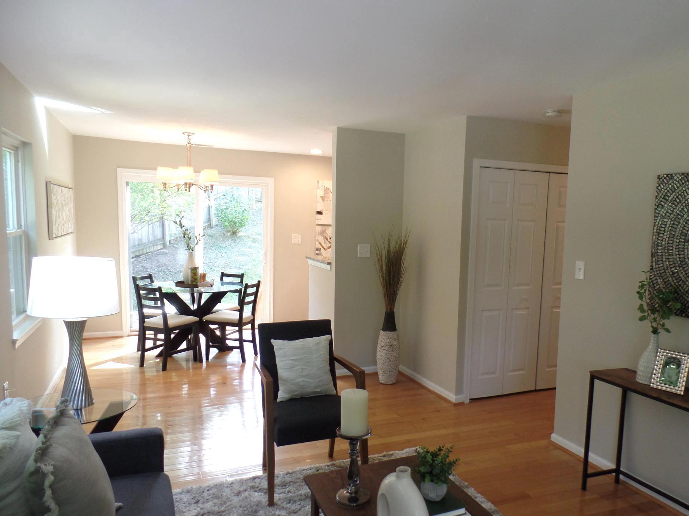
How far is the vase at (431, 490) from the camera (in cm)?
193.1
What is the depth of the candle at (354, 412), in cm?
197.1
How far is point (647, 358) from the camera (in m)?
2.723
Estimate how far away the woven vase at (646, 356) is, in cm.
279.8
